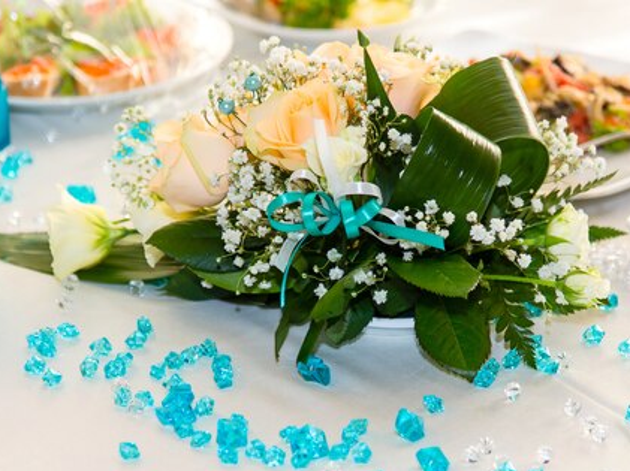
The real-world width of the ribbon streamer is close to 0.10 m.
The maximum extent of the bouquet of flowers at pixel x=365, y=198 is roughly 0.33 m.
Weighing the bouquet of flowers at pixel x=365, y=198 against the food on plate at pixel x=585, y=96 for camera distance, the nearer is the bouquet of flowers.
